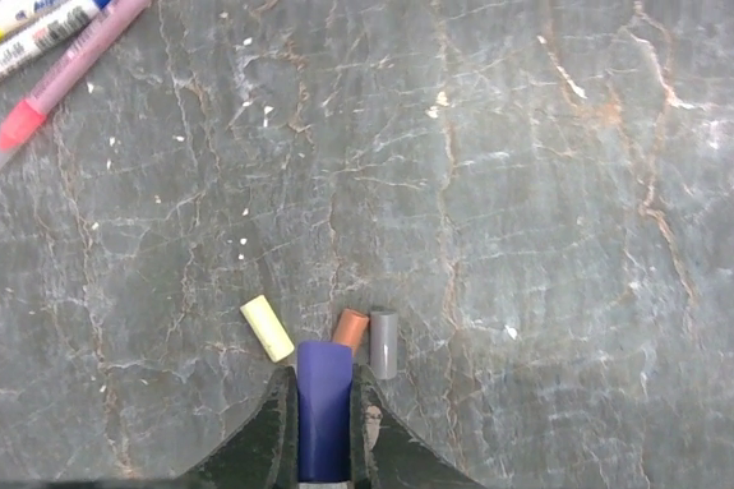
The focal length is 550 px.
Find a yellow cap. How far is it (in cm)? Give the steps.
Position in the image: (259, 313)
Opposite edges: (251, 301), (285, 356)
Apparent size = √((285 - 251)² + (356 - 301)²) = 65 px
Real size ≈ 3.0 cm
Distance from the camera = focal length · real size / apparent size = 550 · 3.0 / 65 = 25.4 cm
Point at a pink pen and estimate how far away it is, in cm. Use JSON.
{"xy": [26, 118], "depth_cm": 24.9}
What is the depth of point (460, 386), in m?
0.26
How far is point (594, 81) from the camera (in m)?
0.24
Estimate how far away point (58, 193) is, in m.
0.26
